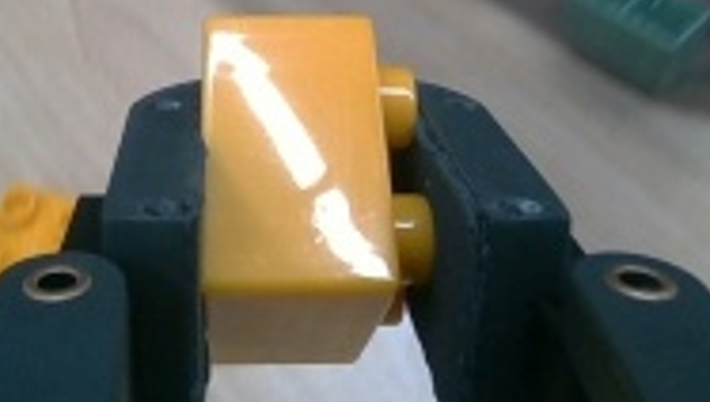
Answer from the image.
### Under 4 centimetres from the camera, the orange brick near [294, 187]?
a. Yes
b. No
b.

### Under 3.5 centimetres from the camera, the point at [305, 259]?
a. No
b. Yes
a.

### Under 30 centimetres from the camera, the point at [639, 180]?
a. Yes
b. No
a.

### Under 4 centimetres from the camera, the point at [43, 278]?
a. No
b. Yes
a.

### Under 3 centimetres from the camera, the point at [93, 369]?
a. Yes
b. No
b.

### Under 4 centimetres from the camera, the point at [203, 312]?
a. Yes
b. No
b.

